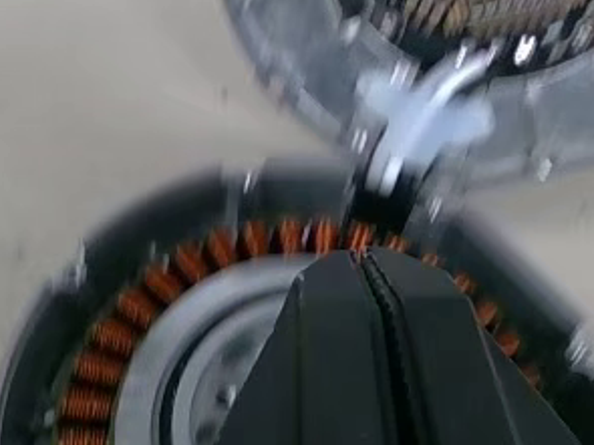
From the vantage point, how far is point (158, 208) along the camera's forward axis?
0.456 feet

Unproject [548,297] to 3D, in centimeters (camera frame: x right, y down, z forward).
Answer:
(4.2, 1.2, 13.4)

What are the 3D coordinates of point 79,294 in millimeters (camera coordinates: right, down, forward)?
(-36, 12, 132)

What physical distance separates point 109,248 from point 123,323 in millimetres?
13

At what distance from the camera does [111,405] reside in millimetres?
127

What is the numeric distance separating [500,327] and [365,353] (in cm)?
7.1

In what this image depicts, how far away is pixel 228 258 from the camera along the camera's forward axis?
0.14m

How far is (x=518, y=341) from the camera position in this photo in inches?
5.32

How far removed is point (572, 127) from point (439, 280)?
2.58 inches

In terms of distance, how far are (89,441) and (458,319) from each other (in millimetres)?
71

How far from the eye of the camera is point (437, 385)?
6.8 cm

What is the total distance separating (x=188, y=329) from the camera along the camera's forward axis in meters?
0.13

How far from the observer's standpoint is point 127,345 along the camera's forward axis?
13.1 cm

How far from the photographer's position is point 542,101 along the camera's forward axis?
137 millimetres

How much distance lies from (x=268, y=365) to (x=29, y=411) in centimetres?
6.4

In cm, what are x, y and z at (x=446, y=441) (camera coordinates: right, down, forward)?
(1.2, 1.7, 6.3)

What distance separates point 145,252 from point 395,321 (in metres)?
0.07

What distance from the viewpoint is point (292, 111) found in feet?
0.46
